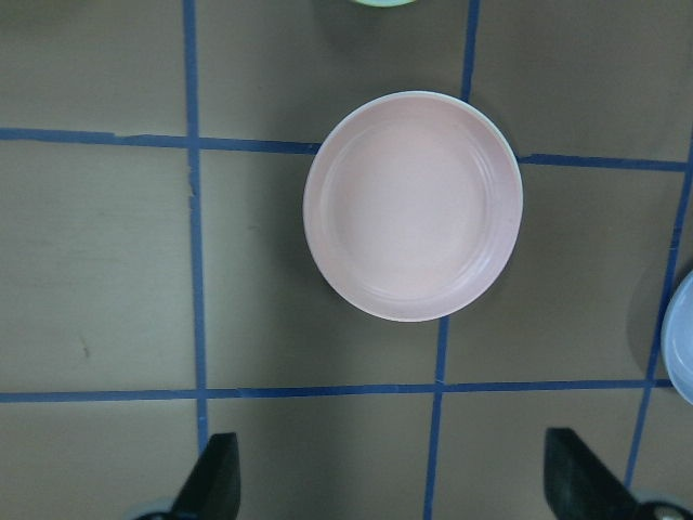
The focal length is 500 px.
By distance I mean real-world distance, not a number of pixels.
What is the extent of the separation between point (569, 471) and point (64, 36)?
1.531 feet

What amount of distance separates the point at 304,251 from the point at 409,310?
0.115 meters

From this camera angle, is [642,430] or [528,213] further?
[642,430]

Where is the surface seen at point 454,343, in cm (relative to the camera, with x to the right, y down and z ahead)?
(10.9, 8.6, 52.5)

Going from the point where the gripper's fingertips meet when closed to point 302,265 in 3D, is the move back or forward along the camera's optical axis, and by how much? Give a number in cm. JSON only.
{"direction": "forward", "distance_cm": 32.2}

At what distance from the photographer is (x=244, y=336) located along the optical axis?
48.9cm

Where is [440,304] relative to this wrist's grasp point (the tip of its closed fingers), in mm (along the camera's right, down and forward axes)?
(75, -16, 324)

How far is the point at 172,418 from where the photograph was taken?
1.633 feet

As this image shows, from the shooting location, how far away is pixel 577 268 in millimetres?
524

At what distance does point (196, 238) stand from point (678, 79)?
0.491 meters

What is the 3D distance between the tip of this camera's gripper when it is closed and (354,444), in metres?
0.400

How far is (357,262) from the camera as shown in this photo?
478 mm

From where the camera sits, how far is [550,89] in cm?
47.5

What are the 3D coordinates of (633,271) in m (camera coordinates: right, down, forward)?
(0.303, 0.010, 0.534)

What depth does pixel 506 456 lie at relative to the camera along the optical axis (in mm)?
568

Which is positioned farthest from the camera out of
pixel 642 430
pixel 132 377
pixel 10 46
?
pixel 642 430

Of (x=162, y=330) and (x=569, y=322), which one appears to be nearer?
(x=162, y=330)

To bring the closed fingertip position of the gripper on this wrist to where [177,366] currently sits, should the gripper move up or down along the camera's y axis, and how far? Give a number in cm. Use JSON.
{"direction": "down", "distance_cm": 4.4}

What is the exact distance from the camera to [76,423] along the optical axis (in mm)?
485

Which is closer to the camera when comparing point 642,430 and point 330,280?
point 330,280

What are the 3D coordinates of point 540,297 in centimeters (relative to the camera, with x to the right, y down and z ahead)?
(20.0, 3.7, 52.6)

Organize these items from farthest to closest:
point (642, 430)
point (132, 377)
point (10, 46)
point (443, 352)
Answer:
point (642, 430)
point (443, 352)
point (132, 377)
point (10, 46)

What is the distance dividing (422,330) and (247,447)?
0.713 ft

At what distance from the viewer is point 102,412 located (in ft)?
1.595

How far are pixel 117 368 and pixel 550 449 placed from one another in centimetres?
43.8

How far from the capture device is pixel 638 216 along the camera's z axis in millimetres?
520

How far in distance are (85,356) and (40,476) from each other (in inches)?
5.39
